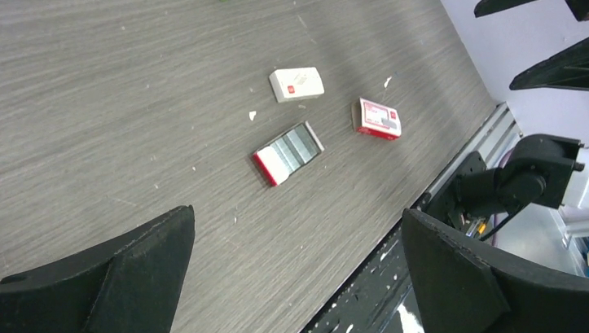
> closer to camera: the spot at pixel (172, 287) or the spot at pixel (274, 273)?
spot at pixel (172, 287)
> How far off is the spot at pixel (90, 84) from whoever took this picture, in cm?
27.0
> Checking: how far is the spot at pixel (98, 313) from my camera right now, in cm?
7.9
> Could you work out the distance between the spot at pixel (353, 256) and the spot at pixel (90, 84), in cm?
28.8
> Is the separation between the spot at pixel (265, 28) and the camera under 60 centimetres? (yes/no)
Yes.
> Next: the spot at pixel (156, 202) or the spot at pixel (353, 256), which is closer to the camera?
spot at pixel (156, 202)
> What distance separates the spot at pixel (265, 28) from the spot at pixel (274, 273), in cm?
25.6
